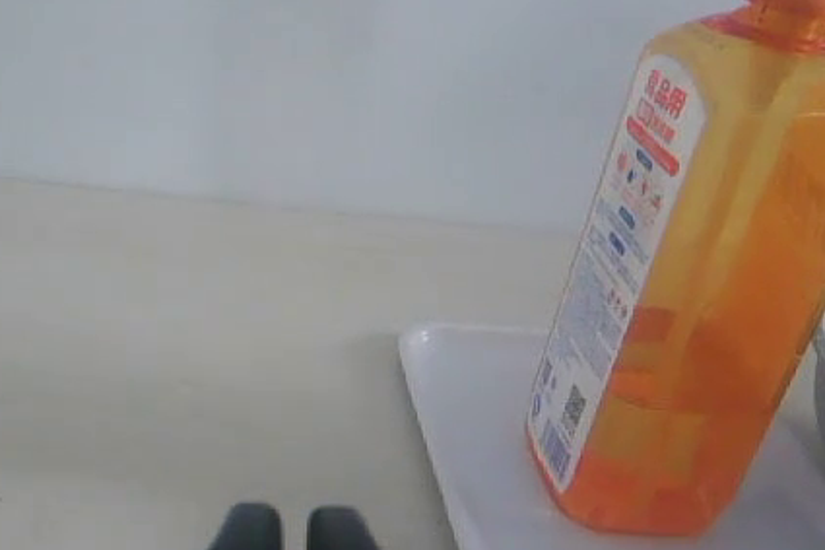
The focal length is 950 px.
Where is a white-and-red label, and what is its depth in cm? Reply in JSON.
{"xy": [664, 119], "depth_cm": 34.9}
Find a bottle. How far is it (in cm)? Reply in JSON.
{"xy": [759, 138], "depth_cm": 31.8}
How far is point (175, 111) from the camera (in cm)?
63.9
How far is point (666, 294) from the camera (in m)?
0.356
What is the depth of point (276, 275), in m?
0.587
